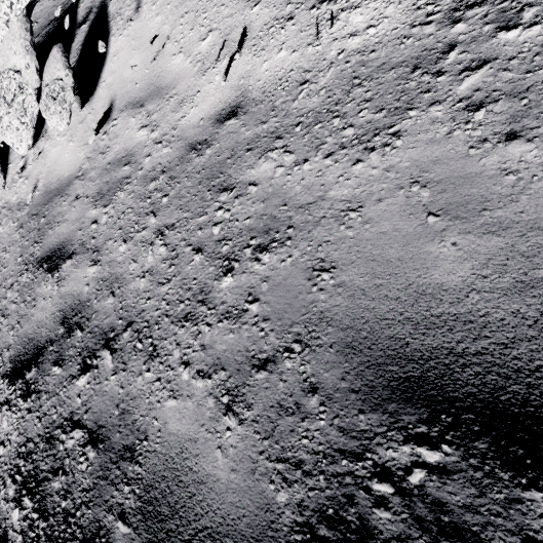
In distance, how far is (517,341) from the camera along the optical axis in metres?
1.27

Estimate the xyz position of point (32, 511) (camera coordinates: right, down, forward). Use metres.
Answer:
(-1.50, 1.50, 2.10)

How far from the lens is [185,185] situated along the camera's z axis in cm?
265

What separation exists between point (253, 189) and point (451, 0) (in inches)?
67.0

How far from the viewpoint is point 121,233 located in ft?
9.28

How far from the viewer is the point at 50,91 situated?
11.9 ft

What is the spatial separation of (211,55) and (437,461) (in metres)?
3.49

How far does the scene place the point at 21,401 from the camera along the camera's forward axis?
2.60 meters

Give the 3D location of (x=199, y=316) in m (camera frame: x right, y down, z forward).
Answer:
(-0.45, 0.27, 2.04)

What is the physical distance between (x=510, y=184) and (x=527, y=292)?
50cm

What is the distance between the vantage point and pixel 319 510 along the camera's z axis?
1377 millimetres

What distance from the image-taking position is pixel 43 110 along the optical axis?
3794 mm

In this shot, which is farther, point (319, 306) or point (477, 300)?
point (319, 306)

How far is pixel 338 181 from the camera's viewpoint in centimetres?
192

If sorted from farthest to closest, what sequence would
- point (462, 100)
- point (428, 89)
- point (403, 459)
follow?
1. point (428, 89)
2. point (462, 100)
3. point (403, 459)

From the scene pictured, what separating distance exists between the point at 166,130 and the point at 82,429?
8.54 ft

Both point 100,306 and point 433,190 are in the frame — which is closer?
point 433,190

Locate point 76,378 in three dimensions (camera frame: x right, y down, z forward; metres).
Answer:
(-1.42, 0.77, 2.38)

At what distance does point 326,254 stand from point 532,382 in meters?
0.96

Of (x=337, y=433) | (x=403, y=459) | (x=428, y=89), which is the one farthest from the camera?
(x=428, y=89)

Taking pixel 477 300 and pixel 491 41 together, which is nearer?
pixel 477 300

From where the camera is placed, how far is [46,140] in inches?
174

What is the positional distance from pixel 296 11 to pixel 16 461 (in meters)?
4.07
